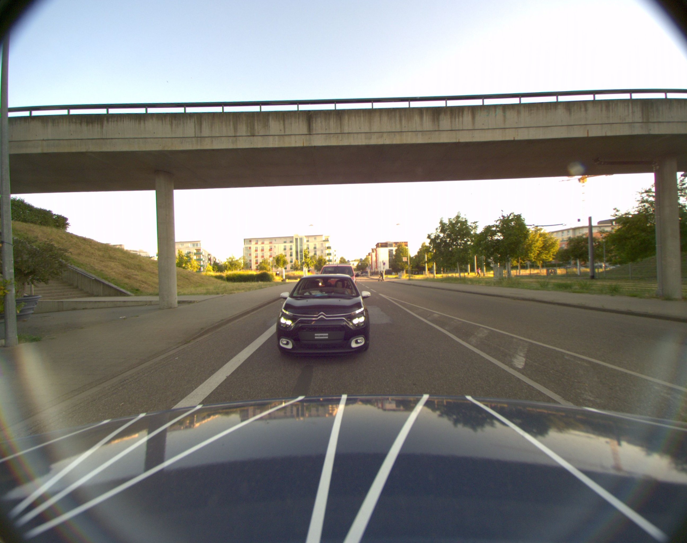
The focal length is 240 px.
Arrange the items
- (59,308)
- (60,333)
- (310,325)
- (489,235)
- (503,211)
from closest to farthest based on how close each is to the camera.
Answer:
(310,325) < (60,333) < (59,308) < (489,235) < (503,211)

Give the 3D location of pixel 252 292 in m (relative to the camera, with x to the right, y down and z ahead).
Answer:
(-6.96, 1.34, 18.09)

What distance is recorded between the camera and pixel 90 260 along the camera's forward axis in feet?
56.6

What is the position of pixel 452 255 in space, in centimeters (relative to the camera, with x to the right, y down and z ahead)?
(1211, -206, 2711)

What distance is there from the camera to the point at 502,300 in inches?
503

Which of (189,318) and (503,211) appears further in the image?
(503,211)

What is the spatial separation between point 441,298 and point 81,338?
14.5m

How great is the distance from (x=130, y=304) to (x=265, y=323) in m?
8.34

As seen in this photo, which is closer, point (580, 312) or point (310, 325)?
point (310, 325)

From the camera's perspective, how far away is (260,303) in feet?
38.2

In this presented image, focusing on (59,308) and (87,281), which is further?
(87,281)

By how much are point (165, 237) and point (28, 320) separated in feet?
16.9

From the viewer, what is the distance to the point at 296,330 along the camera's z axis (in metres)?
3.87

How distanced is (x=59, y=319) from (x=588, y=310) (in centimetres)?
1987

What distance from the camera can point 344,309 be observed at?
4.49 metres

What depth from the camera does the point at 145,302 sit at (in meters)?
12.5

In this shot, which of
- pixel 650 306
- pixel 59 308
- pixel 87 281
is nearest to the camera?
pixel 650 306

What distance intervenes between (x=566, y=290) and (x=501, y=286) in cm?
414

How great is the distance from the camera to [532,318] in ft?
26.2

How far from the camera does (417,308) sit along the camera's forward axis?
10.2 m

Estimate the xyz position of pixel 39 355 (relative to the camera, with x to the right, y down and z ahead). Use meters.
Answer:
(-6.14, 1.62, 4.85)

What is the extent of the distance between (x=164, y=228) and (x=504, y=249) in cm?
2219

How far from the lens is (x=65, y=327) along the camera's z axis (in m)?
7.58
